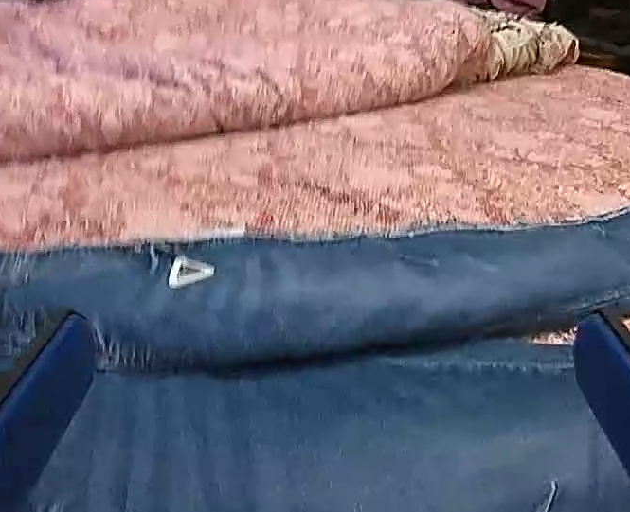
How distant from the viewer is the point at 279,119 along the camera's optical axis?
3.062 feet

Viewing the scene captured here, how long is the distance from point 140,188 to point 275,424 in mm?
433

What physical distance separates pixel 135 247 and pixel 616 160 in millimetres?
661

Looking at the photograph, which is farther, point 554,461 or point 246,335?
point 246,335

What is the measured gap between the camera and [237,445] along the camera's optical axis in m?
0.32

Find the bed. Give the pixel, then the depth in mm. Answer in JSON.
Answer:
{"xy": [522, 164], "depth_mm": 761}

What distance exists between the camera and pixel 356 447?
31.9cm

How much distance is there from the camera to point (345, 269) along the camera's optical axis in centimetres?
47.9

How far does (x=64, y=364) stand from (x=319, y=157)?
70.4cm

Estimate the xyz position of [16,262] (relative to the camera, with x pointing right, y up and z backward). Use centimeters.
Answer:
(-27.5, -1.5, -49.1)

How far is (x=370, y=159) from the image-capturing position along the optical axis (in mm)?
778

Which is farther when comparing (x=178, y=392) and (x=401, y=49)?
(x=401, y=49)

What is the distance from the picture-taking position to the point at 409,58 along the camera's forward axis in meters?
1.07

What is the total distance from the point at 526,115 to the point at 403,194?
470 millimetres

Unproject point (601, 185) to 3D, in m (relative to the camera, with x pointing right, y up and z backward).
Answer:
(0.365, 0.079, -0.678)

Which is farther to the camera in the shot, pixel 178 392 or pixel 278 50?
pixel 278 50

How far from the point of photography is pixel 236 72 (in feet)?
3.05

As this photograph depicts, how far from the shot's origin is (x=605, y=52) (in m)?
1.82
